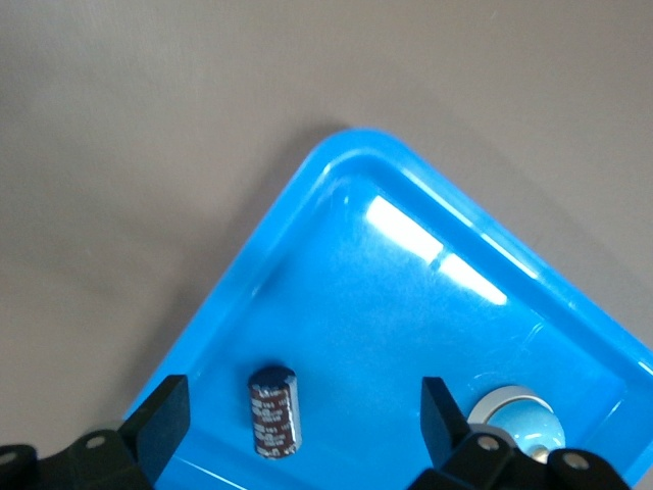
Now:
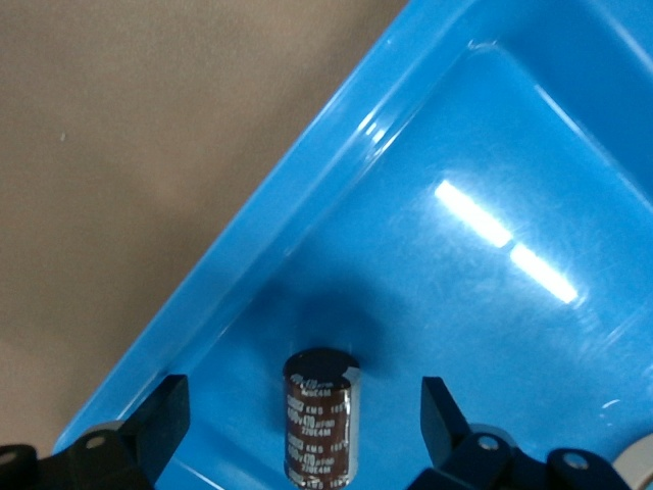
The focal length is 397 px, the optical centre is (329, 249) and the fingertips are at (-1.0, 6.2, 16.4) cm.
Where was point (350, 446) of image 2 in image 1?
[294, 426]
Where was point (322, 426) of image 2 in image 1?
[274, 414]
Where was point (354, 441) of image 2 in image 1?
[297, 422]
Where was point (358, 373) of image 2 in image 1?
[293, 378]
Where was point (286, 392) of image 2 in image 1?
[250, 397]
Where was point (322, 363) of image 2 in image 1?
[271, 375]
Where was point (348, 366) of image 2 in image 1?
[287, 375]
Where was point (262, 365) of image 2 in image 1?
[235, 383]
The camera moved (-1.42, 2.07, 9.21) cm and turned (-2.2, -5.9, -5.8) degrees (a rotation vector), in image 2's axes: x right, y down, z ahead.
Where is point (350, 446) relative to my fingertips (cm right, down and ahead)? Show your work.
Match in image 1: (294, 426)
Lens distortion: small
With the camera's turn undone = (294, 426) rotated by (2.2, 5.9, 5.8) degrees = (319, 405)
Shift in y = 405 - 446 = -41 px
Pixels from centre = 405 - 249 = 156 px
Depth = (focal length * move down - pixels from centre * move ahead) / shift = (397 * 2.07 - 156 * 9.21) / (-41) = (821.79 - 1436.76) / (-41) = -614.97 / (-41) = 15.0 cm
Right of the camera = (x - centre x) * depth / focal length = (350 - 329) * 15.0 / 397 = 0.8 cm
Down from the camera = (y - centre y) * depth / focal length = (446 - 249) * 15.0 / 397 = 7.4 cm
From the fingertips = (right, down, depth) - fingertips = (0.8, 7.4, 15.0) - (-1.0, 6.2, 16.4) = (1.8, 1.2, -1.4) cm
Between the fingers? maybe
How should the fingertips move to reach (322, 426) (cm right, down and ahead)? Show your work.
Match in image 1: (274, 414)
Lens distortion: small
With the camera's turn undone = (274, 414) rotated by (2.2, 5.9, 5.8) degrees = (300, 391)
Shift in y = 391 - 426 = -35 px
Pixels from centre = 391 - 249 = 142 px
Depth = (focal length * move down - pixels from centre * move ahead) / shift = (397 * 2.07 - 142 * 9.21) / (-35) = (821.79 - 1307.82) / (-35) = -486.03 / (-35) = 13.9 cm
Right of the camera = (x - centre x) * depth / focal length = (322 - 329) * 13.9 / 397 = -0.2 cm
Down from the camera = (y - centre y) * depth / focal length = (426 - 249) * 13.9 / 397 = 6.2 cm
From the fingertips = (right, down, depth) - fingertips = (-0.2, 6.2, 13.9) - (-1.0, 6.2, 16.4) = (0.8, 0.0, -2.5) cm
Between the fingers? maybe
